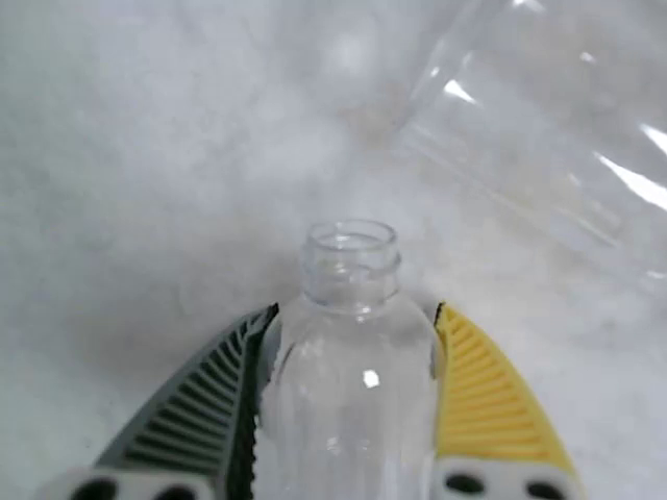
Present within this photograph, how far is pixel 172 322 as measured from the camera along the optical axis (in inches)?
5.42

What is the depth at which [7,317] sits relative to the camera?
13.7cm

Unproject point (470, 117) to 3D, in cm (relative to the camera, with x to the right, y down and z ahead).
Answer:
(3.4, -3.3, 11.7)

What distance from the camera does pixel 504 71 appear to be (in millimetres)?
114

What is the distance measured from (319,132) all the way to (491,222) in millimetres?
51

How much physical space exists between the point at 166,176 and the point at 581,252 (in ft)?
0.367

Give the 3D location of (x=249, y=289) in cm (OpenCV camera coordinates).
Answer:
(-2.4, 1.1, 13.1)

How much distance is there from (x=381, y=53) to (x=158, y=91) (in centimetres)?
5.6

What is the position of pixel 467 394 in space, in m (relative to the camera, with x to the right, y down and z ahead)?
(0.026, 0.028, 0.092)

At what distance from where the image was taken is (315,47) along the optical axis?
114 millimetres

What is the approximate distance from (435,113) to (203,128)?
5.8cm

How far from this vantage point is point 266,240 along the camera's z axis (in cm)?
12.7

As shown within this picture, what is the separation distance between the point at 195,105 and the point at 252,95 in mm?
15

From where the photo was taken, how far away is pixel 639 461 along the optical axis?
145 mm

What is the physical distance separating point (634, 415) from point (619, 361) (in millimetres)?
19

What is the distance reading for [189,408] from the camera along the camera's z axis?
0.295 feet

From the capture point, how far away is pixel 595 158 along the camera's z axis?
11.9 centimetres

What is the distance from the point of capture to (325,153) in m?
0.121
